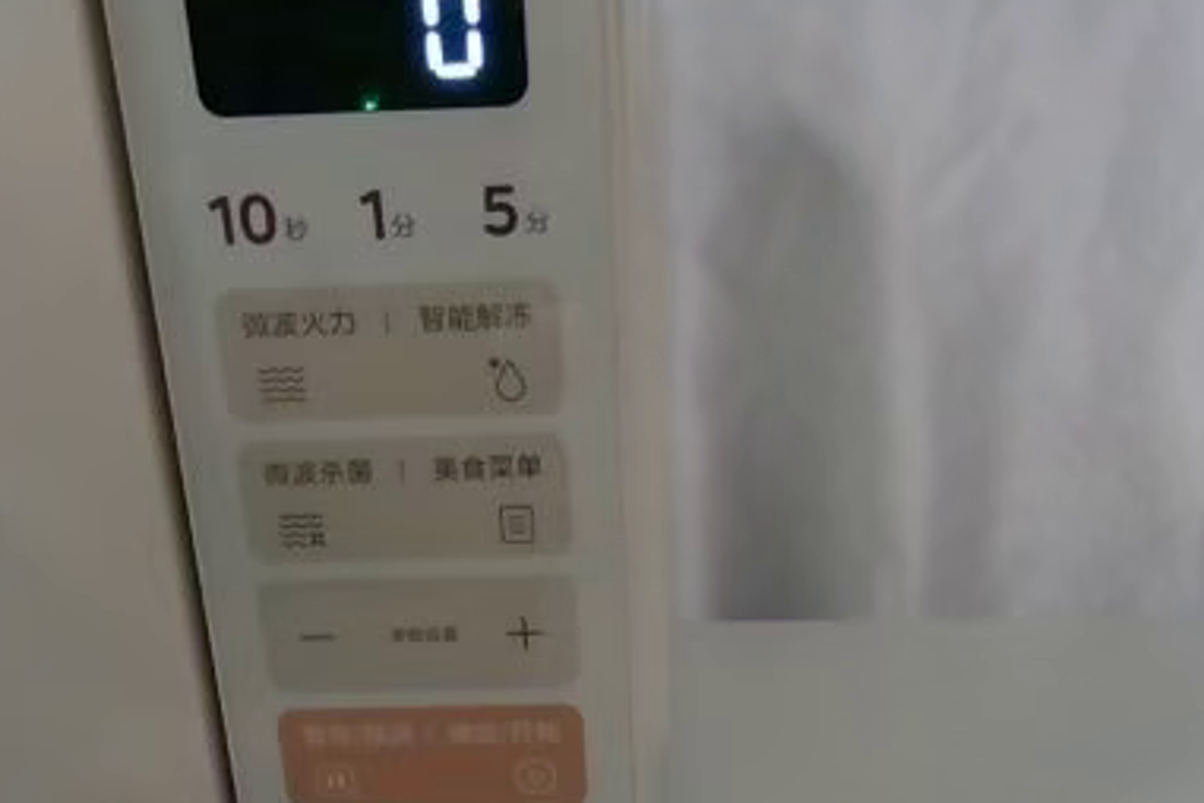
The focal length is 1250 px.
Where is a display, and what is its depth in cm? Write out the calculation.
Pixel: (374, 26)
Edge pixels: (192, 35), (524, 23)
Span in the image = sqrt((524 - 192)^2 + (35 - 23)^2) = 332 px
Actual span: about 5.2 cm
Distance from the camera = focal length * actual span / span in the image = 1250 * 5.2 / 332 = 19.6 cm
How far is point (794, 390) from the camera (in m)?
0.557
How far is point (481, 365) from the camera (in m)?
0.211
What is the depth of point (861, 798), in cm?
38.3
